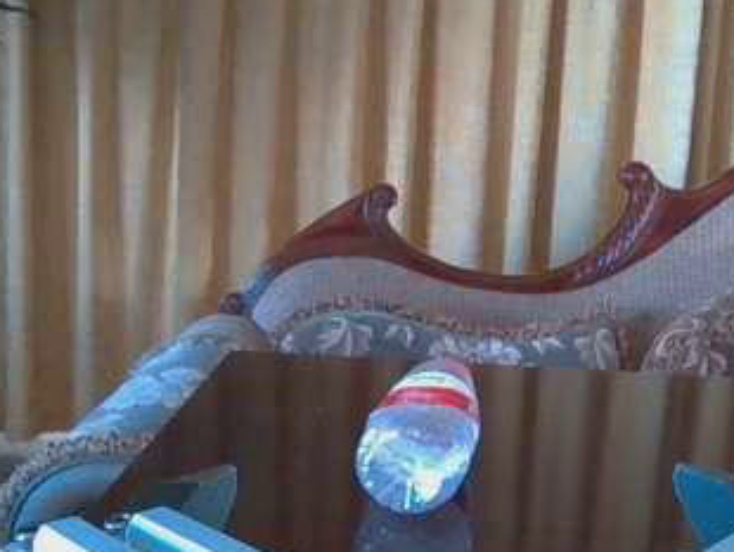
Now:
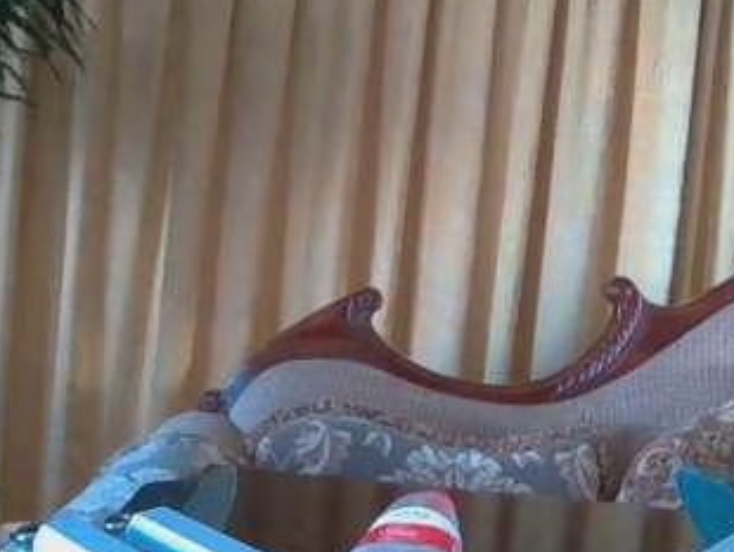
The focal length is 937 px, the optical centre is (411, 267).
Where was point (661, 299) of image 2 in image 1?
[678, 182]
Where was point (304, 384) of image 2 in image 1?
[324, 283]
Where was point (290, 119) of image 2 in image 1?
[295, 19]
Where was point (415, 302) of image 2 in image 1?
[431, 196]
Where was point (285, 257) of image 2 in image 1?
[298, 159]
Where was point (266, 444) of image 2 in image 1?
[289, 341]
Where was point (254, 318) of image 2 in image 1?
[271, 220]
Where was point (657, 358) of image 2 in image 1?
[674, 242]
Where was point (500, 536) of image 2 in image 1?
[525, 408]
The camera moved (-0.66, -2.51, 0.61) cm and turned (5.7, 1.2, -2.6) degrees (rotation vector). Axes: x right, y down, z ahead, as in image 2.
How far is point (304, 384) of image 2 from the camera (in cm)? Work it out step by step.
Same point in image 1: (324, 283)
Lens distortion: small
With the camera's turn undone = (324, 283) rotated by (-5.7, -1.2, 2.6) degrees = (301, 372)
Parallax in y = 372 − 384 = -12 px
Pixels from centre = 372 − 267 = 105 px
Depth = (focal length × move down − pixels from centre × move ahead) / parallax = (937 × (-2.51) − 105 × 0.61) / (-12) = (-2351.87 − 64.05) / (-12) = -2415.92 / (-12) = 201.3 cm
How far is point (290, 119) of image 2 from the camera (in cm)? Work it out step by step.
Same point in image 1: (295, 19)
Lens distortion: small
With the camera's turn undone = (295, 19) rotated by (-5.7, -1.2, 2.6) degrees = (287, 111)
Parallax in y = 111 − 119 = -8 px, too small to triangulate
Depth ≈ 259.2 cm
